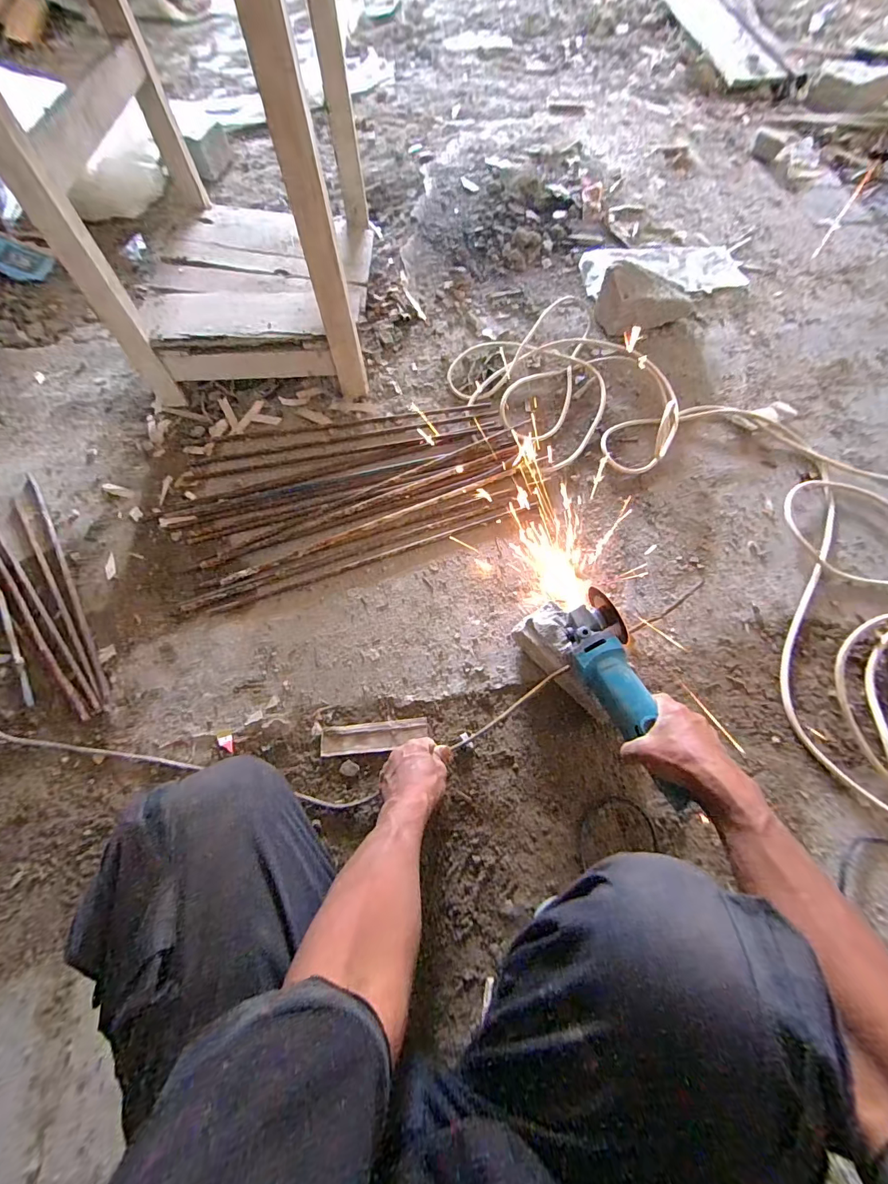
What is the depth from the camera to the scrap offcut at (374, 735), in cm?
65.4
